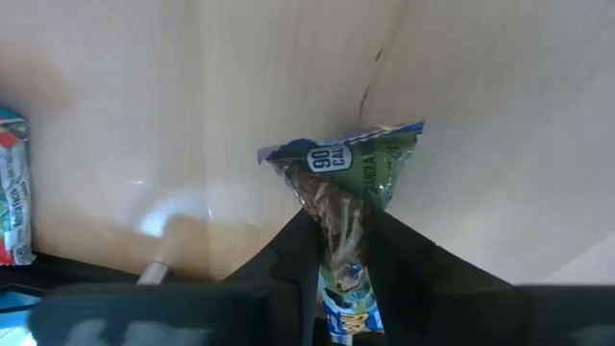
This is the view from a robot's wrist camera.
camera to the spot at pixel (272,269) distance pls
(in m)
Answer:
0.064 metres
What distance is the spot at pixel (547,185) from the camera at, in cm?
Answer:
9.1 centimetres
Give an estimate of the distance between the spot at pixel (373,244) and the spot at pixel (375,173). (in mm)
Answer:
21 millimetres
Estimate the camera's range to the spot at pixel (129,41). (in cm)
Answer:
7.9 centimetres
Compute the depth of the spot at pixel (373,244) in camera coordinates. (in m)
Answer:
0.090 metres
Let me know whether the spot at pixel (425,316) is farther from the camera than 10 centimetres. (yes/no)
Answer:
no
